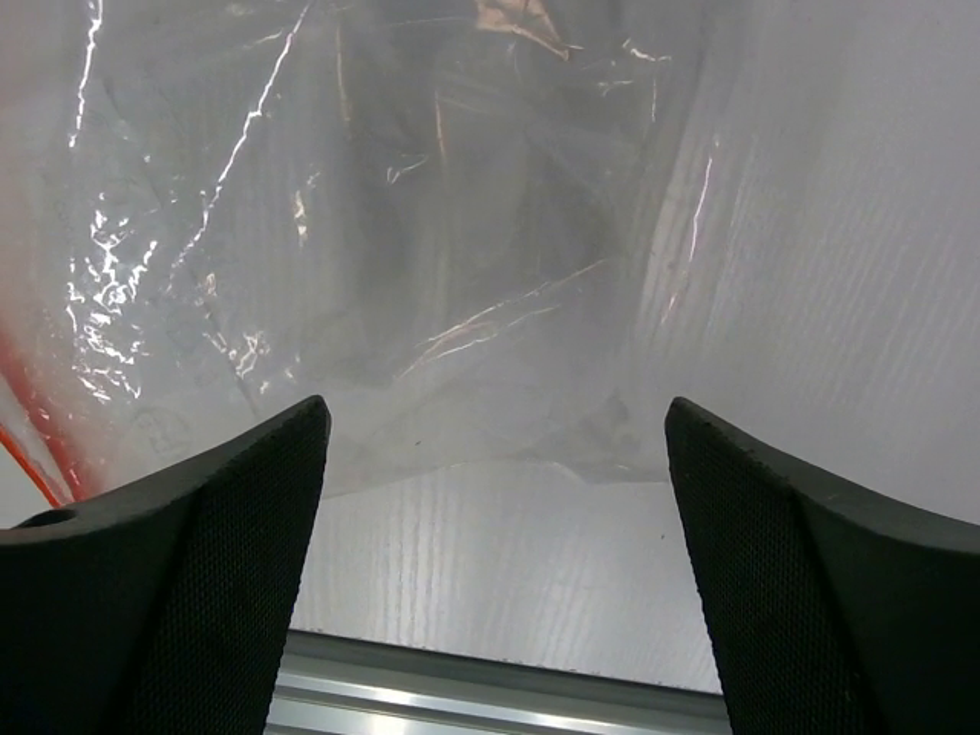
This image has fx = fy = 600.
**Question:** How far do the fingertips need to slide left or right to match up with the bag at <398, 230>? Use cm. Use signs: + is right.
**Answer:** -3.1

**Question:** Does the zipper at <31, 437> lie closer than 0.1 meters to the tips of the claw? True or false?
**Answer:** false

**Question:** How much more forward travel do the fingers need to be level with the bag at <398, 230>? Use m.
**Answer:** 0.077

